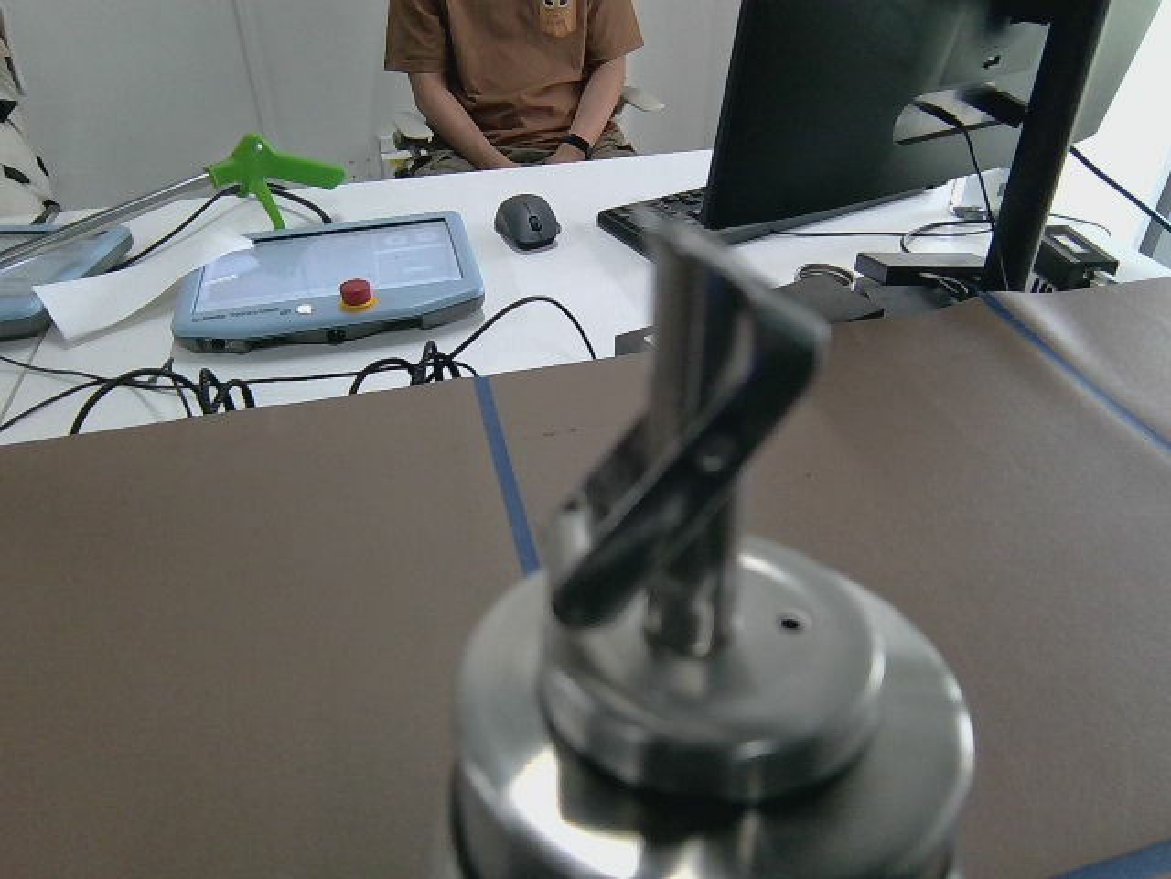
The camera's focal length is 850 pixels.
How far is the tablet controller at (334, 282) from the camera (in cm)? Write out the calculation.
Physical span ≈ 29.7 cm
Edge pixels: (176, 301), (478, 266)
Apparent span = √((478 - 176)² + (301 - 266)²) = 304 px
Distance from the camera = focal length × physical span / apparent span = 850 × 29.7 / 304 = 83.0 cm
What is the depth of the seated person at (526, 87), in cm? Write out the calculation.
Physical span ≈ 44.9 cm
Edge pixels: (412, 87), (623, 87)
Apparent span = 623 - 412 = 211 px
Distance from the camera = focal length × physical span / apparent span = 850 × 44.9 / 211 = 180.9 cm
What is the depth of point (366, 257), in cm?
90.9
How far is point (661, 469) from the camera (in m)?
0.15
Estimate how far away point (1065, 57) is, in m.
0.65
